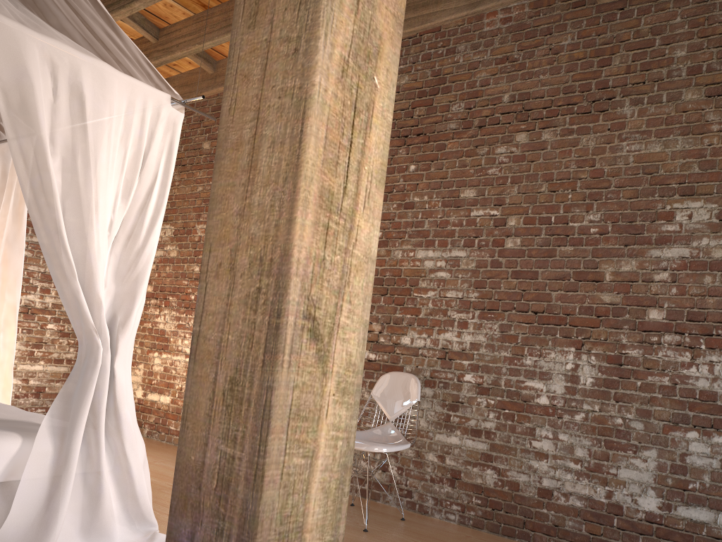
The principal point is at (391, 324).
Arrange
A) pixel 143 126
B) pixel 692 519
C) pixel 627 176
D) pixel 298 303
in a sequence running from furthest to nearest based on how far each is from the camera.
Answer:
pixel 627 176 → pixel 692 519 → pixel 143 126 → pixel 298 303

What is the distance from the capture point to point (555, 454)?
140 inches

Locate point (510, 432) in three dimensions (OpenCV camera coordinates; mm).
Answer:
(716, 648, 3731)

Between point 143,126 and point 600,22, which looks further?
point 600,22

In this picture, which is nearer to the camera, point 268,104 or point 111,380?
point 268,104

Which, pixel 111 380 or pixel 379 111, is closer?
pixel 379 111

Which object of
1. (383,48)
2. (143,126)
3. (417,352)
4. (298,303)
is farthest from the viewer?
(417,352)

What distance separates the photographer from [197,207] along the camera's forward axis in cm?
562

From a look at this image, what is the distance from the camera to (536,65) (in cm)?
388

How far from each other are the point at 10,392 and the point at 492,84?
360 cm

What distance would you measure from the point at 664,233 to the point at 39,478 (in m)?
3.22

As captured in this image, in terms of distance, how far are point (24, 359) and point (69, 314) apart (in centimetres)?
374

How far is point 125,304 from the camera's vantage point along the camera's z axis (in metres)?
2.81

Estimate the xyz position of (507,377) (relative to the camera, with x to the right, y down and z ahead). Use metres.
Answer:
(0.70, 0.32, 3.78)

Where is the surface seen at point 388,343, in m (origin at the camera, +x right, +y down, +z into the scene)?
(-0.03, 0.13, 4.30)

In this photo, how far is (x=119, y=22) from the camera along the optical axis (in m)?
5.05

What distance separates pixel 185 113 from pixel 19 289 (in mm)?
2725

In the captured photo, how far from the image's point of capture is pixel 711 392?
10.3 feet

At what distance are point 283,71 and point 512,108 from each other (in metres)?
2.93

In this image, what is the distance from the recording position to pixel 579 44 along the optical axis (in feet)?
12.2

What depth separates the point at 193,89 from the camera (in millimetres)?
5741

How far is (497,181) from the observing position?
13.0 ft

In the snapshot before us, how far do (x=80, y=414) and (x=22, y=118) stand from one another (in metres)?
1.21
